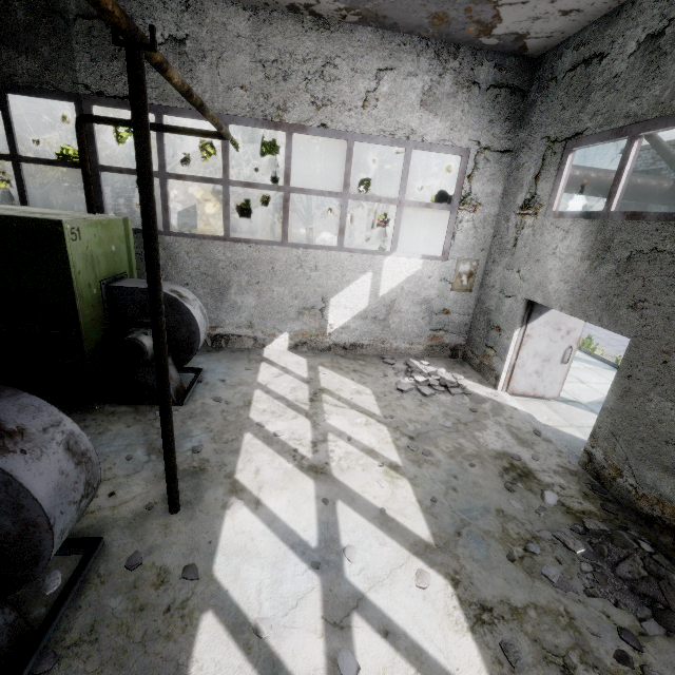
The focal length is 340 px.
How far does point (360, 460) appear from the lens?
5102mm

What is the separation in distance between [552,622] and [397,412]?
3594 millimetres

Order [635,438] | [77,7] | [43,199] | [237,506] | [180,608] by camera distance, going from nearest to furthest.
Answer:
[180,608]
[237,506]
[635,438]
[77,7]
[43,199]

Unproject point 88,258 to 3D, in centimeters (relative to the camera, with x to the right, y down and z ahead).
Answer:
(-383, -121, 518)

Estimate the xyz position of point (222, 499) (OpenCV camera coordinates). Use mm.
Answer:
(-1432, 2007, 4184)

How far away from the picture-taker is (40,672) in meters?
2.53

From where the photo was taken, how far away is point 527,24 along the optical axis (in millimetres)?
5980

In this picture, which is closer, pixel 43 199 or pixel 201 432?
pixel 201 432

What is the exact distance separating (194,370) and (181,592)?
4.66 metres

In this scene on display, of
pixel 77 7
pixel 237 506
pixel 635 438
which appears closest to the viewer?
pixel 237 506

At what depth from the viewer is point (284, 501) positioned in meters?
4.25

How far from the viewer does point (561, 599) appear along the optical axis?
3.44 m

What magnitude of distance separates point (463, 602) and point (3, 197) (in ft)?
93.5

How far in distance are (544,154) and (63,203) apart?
78.0ft

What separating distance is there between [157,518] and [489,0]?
29.2 ft

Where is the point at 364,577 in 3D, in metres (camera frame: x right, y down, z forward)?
(0.28, 2.45, 3.45)

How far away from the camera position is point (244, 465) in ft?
15.6

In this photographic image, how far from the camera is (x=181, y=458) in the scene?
4.77 m

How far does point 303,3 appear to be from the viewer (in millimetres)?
6062

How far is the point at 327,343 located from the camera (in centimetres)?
883

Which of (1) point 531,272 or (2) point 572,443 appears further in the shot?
(1) point 531,272

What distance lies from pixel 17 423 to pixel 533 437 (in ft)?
23.2

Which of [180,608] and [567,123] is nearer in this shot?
[180,608]
